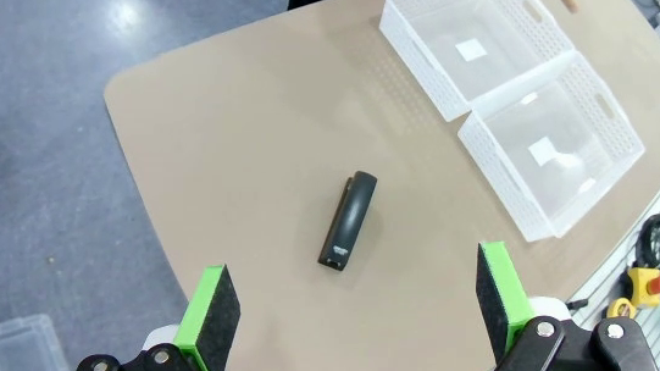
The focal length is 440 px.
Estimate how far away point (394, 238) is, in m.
0.55
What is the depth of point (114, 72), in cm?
158.8
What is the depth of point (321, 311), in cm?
49.9
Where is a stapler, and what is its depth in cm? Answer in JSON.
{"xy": [347, 220], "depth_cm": 51.1}
